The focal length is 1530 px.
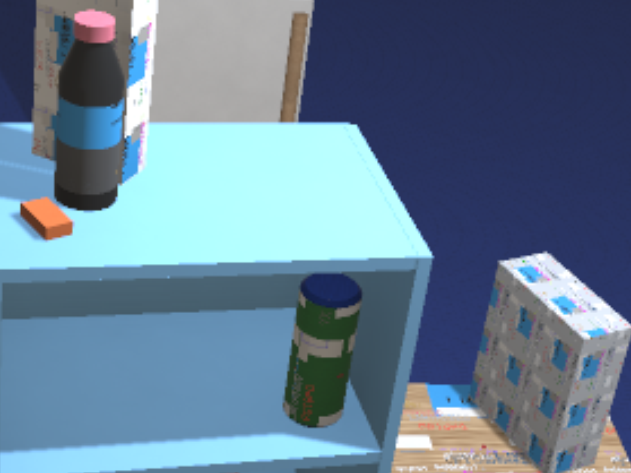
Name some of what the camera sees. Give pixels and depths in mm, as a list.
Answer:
- bottle (89, 116): 1167 mm
- box (548, 363): 1616 mm

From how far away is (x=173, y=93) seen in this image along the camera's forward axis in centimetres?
276.8

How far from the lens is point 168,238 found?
3.904ft

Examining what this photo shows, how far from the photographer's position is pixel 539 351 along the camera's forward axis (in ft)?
5.339

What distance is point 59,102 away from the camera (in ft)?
3.857

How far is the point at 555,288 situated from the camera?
163.4 centimetres

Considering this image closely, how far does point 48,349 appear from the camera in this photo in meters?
1.383

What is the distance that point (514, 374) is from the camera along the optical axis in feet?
5.493

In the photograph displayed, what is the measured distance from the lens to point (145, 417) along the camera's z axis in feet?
4.318
